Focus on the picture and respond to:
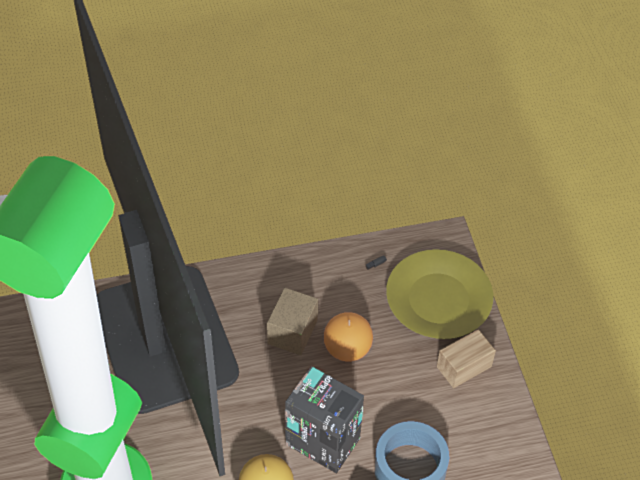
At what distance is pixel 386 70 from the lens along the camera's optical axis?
122.86 inches

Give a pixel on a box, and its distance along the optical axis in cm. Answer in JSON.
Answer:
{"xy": [323, 419], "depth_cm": 159.1}

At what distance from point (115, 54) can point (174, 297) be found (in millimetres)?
1788

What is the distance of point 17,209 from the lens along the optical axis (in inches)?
44.24

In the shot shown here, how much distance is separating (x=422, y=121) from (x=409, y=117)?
3.4 cm

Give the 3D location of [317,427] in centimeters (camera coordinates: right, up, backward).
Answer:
(-0.3, -24.6, -160.8)

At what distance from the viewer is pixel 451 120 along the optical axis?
3.024 m

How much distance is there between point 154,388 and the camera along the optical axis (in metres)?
1.744

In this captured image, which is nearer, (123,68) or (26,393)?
(26,393)

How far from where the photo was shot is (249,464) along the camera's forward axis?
162.3 centimetres

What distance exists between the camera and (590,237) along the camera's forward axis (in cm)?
281.9

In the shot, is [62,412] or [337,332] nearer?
[62,412]

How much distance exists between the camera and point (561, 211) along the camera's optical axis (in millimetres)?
2862

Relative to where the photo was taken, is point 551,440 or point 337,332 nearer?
point 337,332

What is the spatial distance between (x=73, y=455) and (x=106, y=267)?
1314mm

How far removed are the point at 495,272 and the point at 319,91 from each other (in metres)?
0.674

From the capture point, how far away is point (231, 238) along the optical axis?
2799mm

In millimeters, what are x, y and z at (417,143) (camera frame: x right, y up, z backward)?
(236, 234, -2978)
